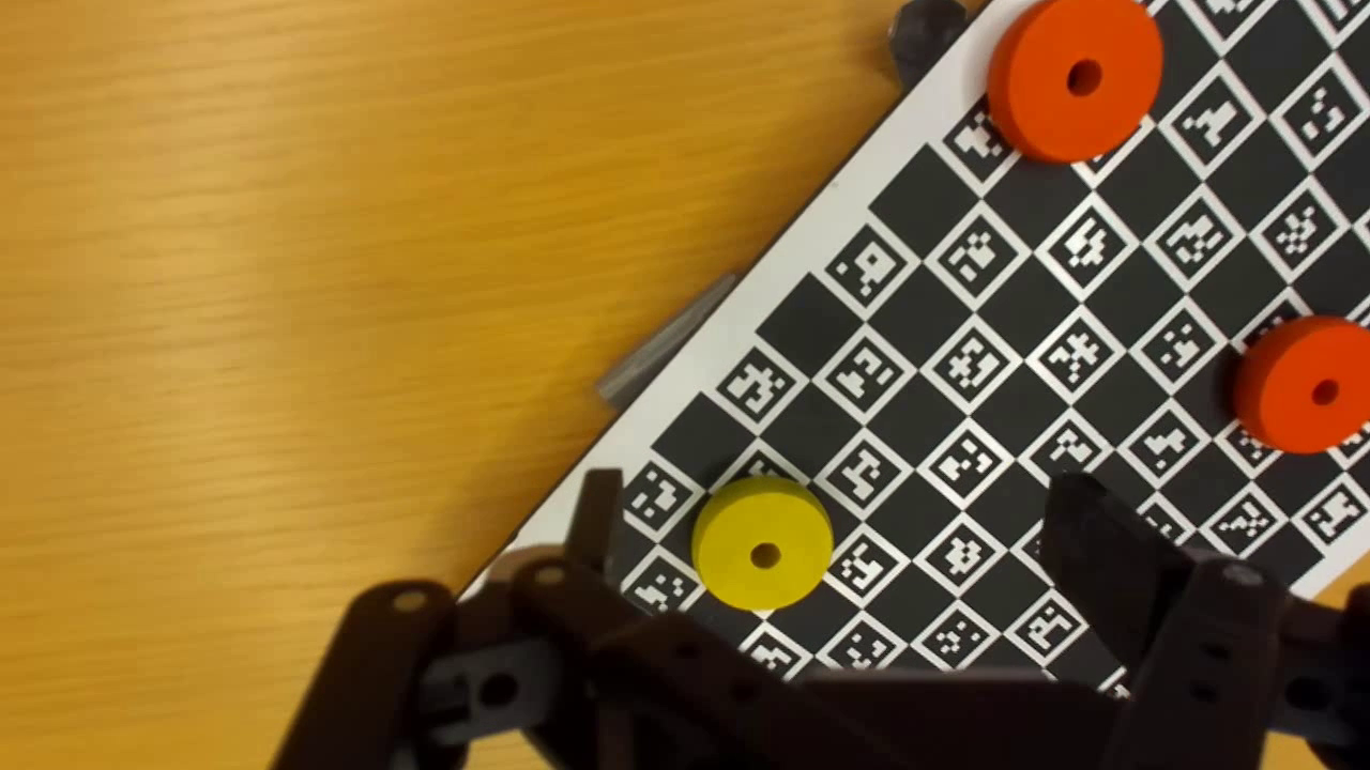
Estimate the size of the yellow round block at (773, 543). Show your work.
Real size: about 3.6 cm
Edges: (693, 543), (832, 543)
Apparent size = 832 - 693 = 139 px
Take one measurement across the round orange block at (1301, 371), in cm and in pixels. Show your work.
Real size: about 3.6 cm
Edges: (1301, 319), (1301, 452)
Apparent size = 452 - 319 = 133 px
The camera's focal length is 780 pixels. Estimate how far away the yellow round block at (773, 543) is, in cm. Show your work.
Distance = focal length * real size / apparent size = 780 * 3.6 / 139 = 20.2 cm
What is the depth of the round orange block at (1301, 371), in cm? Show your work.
Distance = focal length * real size / apparent size = 780 * 3.6 / 133 = 21.1 cm
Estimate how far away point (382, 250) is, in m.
0.206
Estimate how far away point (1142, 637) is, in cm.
12.7
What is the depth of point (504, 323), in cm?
21.2
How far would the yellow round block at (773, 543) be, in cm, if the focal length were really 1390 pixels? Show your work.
Distance = focal length * real size / apparent size = 1390 * 3.6 / 139 = 36.0 cm
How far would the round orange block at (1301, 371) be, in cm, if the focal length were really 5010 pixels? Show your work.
Distance = focal length * real size / apparent size = 5010 * 3.6 / 133 = 135.6 cm
